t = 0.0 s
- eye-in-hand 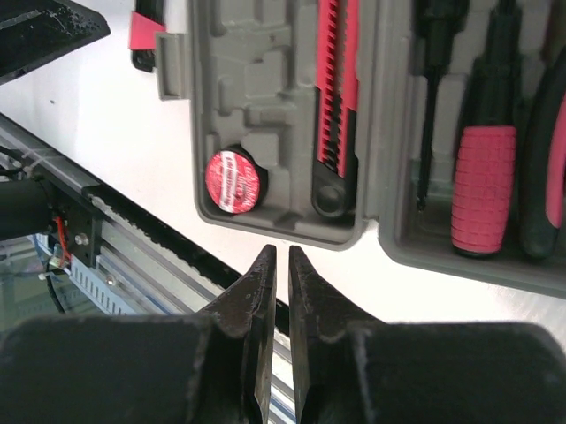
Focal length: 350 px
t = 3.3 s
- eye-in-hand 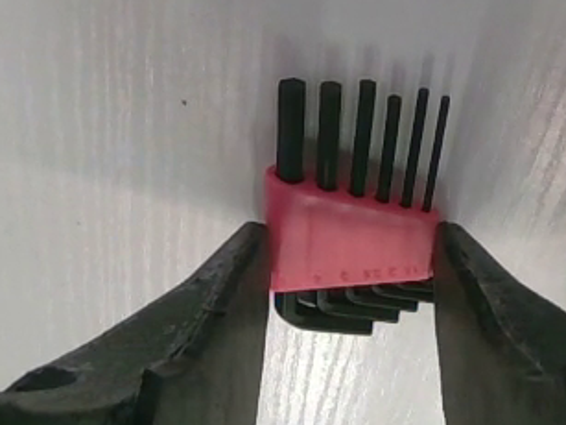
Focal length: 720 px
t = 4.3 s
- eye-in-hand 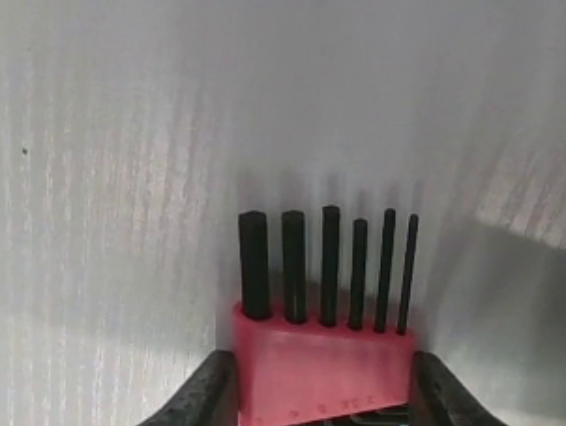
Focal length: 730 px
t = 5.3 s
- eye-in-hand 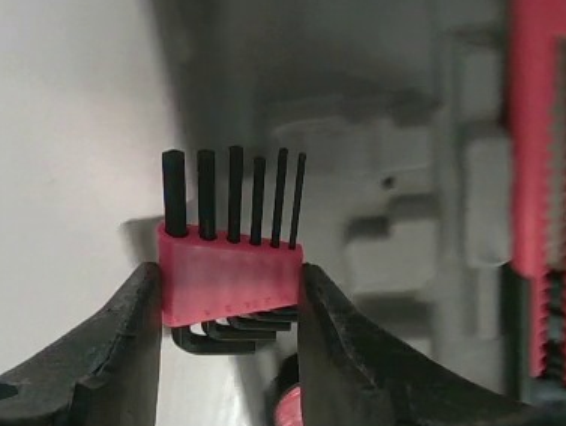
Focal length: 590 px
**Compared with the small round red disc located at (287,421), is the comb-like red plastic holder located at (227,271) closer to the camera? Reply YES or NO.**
YES.

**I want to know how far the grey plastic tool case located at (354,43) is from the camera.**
About 16.2 cm.

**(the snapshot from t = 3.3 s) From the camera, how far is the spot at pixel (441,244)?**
About 12.8 cm.

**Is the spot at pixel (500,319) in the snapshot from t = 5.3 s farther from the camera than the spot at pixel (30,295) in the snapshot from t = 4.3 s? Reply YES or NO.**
YES.

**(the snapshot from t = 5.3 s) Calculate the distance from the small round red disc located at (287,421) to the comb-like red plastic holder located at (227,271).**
About 9.5 cm.

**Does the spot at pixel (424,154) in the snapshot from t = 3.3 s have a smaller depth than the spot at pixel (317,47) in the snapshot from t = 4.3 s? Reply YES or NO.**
NO.

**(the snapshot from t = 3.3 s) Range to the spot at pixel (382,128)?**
About 13.6 cm.

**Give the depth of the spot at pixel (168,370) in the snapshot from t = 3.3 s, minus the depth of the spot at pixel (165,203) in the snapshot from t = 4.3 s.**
-5.5 cm.

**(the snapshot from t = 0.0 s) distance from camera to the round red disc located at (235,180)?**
About 22.6 cm.

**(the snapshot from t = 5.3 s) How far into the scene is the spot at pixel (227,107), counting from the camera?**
About 17.3 cm.

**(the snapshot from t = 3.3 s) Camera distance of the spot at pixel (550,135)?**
About 13.2 cm.

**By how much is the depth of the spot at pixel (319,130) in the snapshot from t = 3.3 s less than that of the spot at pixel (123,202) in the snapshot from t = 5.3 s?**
6.1 cm.

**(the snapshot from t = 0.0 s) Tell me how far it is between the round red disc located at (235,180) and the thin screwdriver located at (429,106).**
About 12.4 cm.

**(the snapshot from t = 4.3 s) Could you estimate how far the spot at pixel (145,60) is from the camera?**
About 12.1 cm.

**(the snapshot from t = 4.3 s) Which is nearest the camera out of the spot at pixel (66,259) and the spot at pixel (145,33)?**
The spot at pixel (145,33).

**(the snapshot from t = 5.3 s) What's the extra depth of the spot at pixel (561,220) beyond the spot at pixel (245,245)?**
About 2.7 cm.

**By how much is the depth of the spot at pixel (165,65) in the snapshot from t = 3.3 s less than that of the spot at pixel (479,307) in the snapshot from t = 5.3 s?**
5.7 cm.

